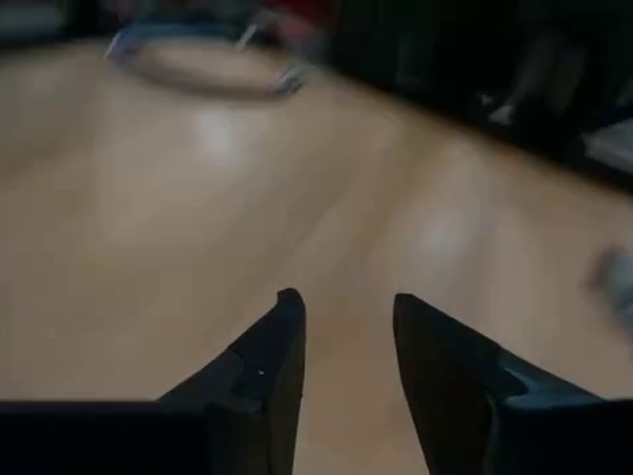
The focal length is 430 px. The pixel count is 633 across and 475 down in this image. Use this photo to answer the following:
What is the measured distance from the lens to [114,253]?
25.3 cm

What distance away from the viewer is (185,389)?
61mm

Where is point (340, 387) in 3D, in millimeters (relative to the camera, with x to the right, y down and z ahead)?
(13, 78, 222)

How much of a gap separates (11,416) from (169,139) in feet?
1.235

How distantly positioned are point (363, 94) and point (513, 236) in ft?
1.066

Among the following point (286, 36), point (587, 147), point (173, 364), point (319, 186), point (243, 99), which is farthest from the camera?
point (286, 36)

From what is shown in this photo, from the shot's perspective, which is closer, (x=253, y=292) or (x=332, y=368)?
(x=332, y=368)

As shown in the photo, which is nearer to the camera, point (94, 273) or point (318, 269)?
point (94, 273)

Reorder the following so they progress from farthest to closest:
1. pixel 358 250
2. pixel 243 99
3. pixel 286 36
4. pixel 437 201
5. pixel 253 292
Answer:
pixel 286 36, pixel 243 99, pixel 437 201, pixel 358 250, pixel 253 292

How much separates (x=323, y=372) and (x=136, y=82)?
15.37 inches

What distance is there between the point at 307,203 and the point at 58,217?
180 millimetres

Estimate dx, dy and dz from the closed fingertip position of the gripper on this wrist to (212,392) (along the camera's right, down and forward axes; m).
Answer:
(-0.023, 0.002, -0.049)

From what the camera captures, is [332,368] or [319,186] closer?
[332,368]

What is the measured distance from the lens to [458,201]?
433mm

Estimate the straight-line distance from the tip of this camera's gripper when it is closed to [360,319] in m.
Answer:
0.159

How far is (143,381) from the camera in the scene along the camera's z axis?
19.5 cm

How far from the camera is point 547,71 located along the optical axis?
1.716 feet

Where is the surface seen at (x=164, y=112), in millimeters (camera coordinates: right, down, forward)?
(-152, -124, 421)

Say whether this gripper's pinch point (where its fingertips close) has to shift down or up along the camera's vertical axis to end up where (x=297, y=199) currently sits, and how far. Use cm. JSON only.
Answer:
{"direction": "up", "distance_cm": 5.1}

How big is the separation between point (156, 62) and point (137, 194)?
29.3cm

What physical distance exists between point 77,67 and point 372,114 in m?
0.354

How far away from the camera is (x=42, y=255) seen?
238 mm

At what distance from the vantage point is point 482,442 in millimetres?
65

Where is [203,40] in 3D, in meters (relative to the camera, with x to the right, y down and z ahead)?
(-0.169, -0.295, 0.635)

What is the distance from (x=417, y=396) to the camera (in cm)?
9.1

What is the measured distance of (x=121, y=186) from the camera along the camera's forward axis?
0.308 meters

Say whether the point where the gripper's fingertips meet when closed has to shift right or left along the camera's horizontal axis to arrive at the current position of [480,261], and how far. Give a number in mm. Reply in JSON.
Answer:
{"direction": "right", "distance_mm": 127}
